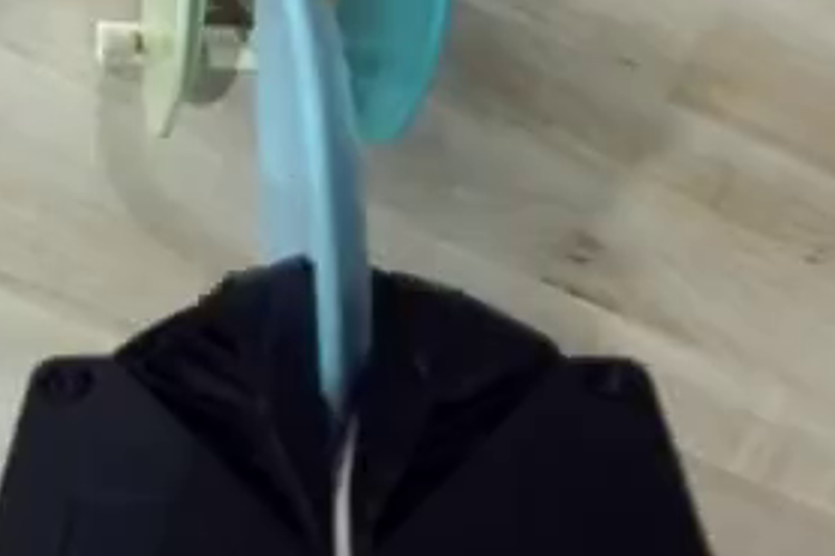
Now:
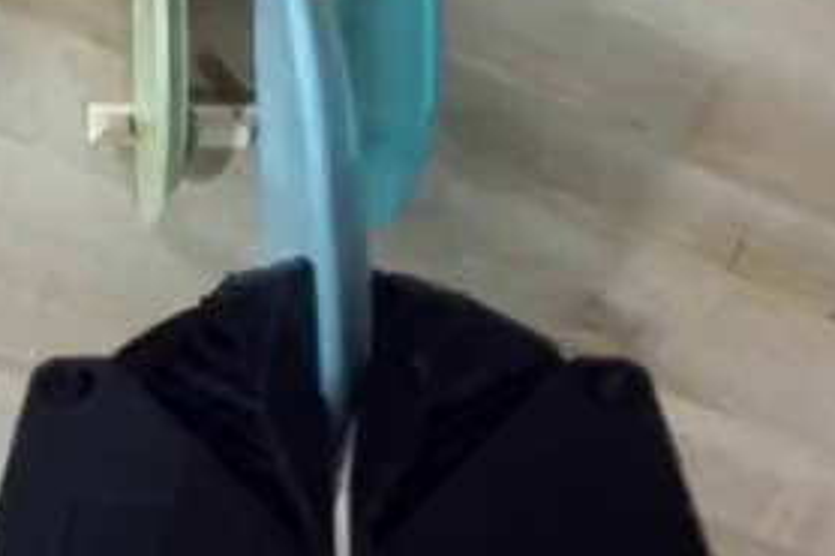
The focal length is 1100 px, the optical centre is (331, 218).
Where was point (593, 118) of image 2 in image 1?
[587, 56]
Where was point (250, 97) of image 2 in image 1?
[252, 22]
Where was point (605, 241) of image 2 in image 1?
[594, 178]
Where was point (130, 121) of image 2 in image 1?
[137, 39]
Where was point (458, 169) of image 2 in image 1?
[454, 102]
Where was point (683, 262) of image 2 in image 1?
[668, 202]
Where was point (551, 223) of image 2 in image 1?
[543, 158]
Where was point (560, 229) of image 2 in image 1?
[551, 165]
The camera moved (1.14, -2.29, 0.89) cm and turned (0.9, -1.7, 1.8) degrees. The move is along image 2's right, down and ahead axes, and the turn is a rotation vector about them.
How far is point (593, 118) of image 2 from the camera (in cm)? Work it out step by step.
Match in image 1: (587, 56)
Lens distortion: small
Without the rotation = (587, 56) rotated by (-0.9, 1.7, -1.8) degrees = (616, 64)
Shift in y = 64 - 118 = -54 px
Pixels from centre = 64 - 218 = -154 px
Depth = (focal length * move down - pixels from centre * move ahead) / shift = (1100 * (-2.29) - (-154) * 0.89) / (-54) = (-2519 - (-137.06)) / (-54) = -2381.94 / (-54) = 44.1 cm
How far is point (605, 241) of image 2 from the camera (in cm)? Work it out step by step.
Match in image 1: (594, 178)
Lens distortion: small
Without the rotation = (594, 178) rotated by (-0.9, 1.7, -1.8) degrees = (627, 186)
Shift in y = 186 - 241 = -55 px
Pixels from centre = 186 - 218 = -32 px
Depth = (focal length * move down - pixels from centre * move ahead) / shift = (1100 * (-2.29) - (-32) * 0.89) / (-55) = (-2519 - (-28.48)) / (-55) = -2490.52 / (-55) = 45.3 cm
